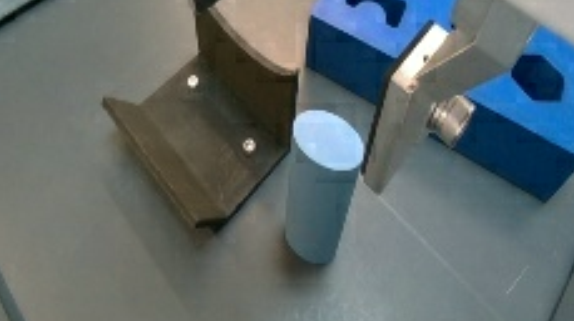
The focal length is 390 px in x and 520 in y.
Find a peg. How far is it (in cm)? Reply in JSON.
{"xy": [324, 184], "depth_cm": 22.7}
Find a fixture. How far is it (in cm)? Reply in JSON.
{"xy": [206, 136], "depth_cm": 33.9}
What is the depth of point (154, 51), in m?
0.392
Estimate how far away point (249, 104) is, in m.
0.350
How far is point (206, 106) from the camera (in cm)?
35.3
